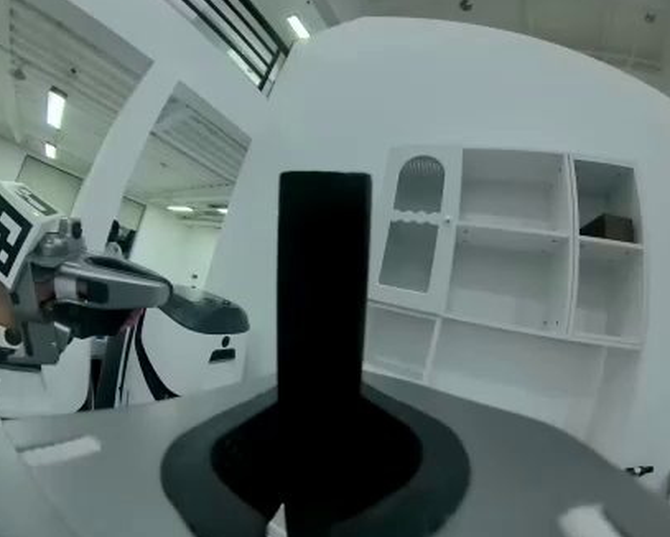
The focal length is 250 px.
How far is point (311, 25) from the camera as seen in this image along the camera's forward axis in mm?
2498

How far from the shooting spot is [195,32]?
4.173 ft

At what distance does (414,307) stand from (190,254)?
6.410 metres

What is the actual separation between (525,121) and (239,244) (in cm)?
205.1

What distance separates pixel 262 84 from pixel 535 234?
271.2cm

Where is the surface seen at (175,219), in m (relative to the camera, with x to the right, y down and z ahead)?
(-4.349, -1.275, 6.008)

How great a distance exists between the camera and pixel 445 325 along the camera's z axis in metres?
1.091

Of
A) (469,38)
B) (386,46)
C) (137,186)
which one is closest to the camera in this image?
(469,38)

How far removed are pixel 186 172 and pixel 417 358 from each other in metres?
4.092

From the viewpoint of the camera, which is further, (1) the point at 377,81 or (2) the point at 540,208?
(1) the point at 377,81

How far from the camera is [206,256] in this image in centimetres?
553.8

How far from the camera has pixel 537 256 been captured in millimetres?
948

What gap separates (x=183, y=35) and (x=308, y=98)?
112.7 centimetres

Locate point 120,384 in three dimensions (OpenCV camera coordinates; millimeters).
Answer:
(-1057, 600, 962)

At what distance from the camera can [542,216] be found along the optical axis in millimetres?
957

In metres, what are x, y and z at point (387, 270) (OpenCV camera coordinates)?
(0.209, 0.011, 0.982)

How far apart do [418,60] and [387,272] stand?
1.649m

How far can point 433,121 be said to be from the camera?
129.5cm

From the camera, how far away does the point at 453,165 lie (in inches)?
36.77

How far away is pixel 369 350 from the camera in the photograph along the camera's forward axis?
1169 millimetres

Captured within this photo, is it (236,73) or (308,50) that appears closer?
(236,73)

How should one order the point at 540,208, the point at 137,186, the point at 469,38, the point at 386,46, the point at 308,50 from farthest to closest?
the point at 137,186, the point at 308,50, the point at 386,46, the point at 469,38, the point at 540,208

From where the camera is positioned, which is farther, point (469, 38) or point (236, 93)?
point (236, 93)
